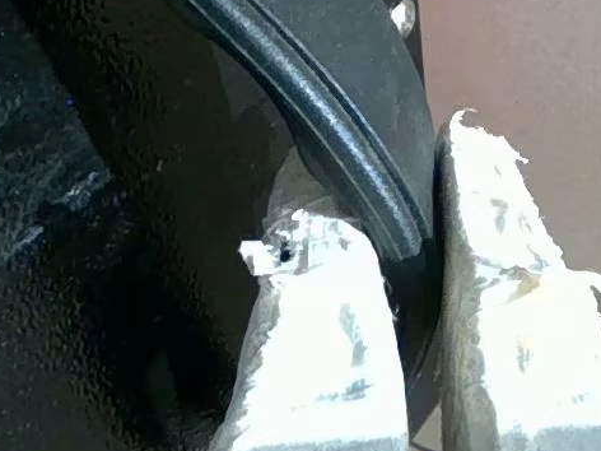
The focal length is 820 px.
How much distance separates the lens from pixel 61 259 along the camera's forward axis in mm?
126

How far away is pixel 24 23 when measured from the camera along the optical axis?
11.2cm

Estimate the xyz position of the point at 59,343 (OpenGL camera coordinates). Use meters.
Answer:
(-0.037, -0.018, -0.129)

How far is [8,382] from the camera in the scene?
0.122 m

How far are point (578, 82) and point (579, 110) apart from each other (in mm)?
16

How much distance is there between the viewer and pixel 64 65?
0.118 meters

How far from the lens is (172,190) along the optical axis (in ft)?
0.466

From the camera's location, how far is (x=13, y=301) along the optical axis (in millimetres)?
120

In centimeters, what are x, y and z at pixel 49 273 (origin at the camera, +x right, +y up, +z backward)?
(-3.8, -0.7, -12.4)

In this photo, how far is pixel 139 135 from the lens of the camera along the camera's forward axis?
5.24 inches

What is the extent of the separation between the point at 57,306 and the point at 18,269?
1.0cm

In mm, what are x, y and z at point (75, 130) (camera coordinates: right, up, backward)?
(-33, 14, -123)

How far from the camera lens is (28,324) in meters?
0.123

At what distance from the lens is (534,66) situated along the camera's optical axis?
38.6cm
